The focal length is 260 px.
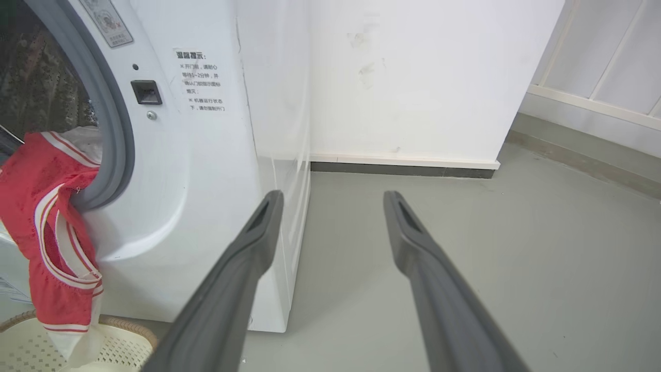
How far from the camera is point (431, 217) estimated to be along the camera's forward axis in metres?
0.787

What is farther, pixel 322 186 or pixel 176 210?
pixel 322 186

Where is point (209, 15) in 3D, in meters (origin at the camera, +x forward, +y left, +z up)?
(0.177, 0.083, 0.117)

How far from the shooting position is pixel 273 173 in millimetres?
319

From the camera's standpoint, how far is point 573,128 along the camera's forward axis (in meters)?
1.204

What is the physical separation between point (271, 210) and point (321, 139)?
0.815 m

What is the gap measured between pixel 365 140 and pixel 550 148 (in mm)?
875

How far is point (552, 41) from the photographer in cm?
105.3

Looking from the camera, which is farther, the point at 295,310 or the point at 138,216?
the point at 295,310

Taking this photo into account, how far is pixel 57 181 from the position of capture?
0.333 m

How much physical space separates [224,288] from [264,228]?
24mm

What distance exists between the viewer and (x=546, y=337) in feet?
1.659

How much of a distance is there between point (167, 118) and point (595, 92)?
1.587 m

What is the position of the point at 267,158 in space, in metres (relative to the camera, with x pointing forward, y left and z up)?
(0.289, 0.068, 0.026)

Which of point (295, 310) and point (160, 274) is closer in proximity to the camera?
point (160, 274)

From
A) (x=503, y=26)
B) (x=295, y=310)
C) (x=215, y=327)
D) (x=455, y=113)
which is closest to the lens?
(x=215, y=327)

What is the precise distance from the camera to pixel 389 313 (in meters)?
0.549

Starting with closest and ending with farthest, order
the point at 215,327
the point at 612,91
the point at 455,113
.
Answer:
the point at 215,327, the point at 455,113, the point at 612,91

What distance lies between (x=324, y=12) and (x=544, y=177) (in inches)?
39.09

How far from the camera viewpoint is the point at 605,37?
3.130 feet

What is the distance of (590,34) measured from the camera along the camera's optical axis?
0.978 m

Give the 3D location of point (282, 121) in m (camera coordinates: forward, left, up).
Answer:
(0.366, 0.065, 0.087)

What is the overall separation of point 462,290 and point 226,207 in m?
0.266
